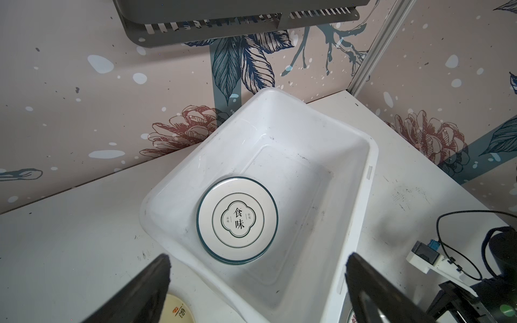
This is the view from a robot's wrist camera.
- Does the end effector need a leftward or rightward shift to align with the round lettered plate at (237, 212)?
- Left
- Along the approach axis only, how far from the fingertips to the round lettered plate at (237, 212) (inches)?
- ~10.3 inches
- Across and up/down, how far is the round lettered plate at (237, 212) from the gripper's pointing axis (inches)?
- 1.6 inches to the left, then 8.1 inches down
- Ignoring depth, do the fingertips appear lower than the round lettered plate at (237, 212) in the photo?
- Yes
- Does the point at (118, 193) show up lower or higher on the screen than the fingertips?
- Higher
